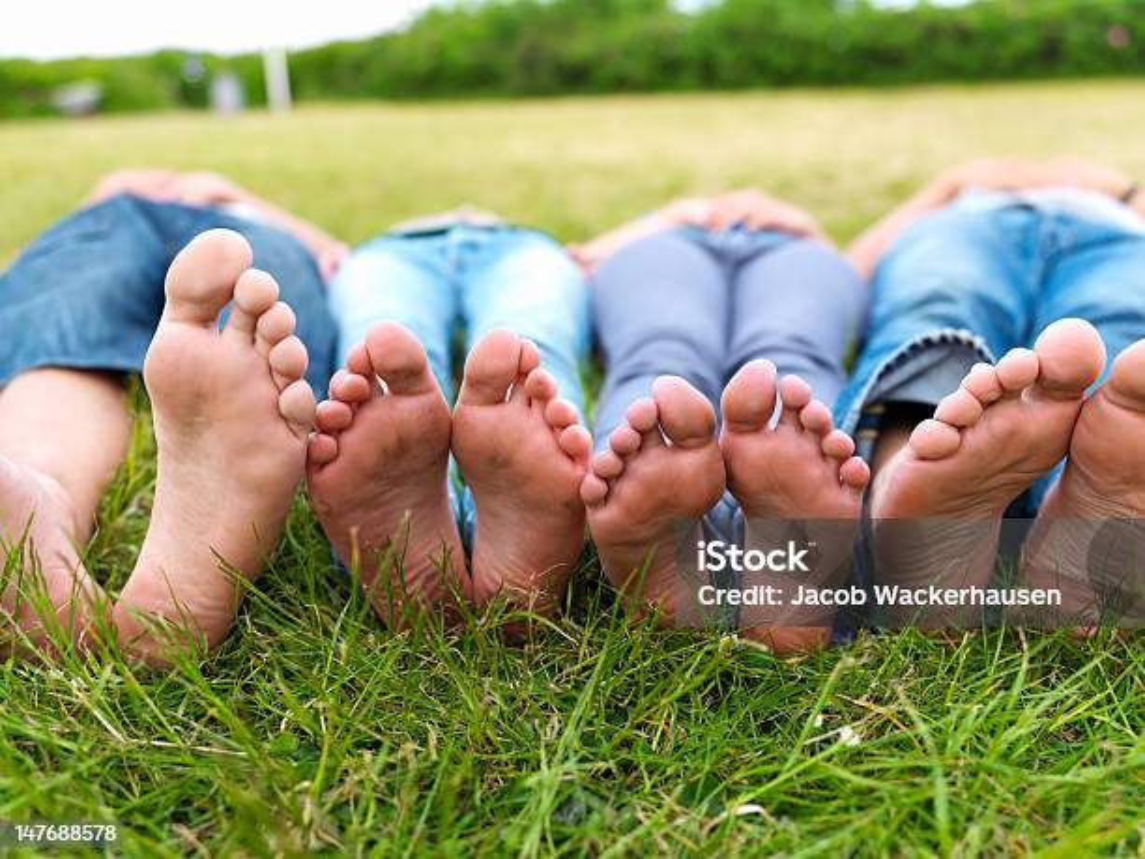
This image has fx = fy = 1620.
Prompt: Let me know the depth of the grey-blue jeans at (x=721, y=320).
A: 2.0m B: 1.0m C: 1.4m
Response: A

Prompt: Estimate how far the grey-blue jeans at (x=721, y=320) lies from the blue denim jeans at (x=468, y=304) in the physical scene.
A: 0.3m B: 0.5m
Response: A

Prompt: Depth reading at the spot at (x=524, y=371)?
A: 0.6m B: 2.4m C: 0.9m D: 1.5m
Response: D

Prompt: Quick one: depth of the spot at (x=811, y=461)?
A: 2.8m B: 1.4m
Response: B

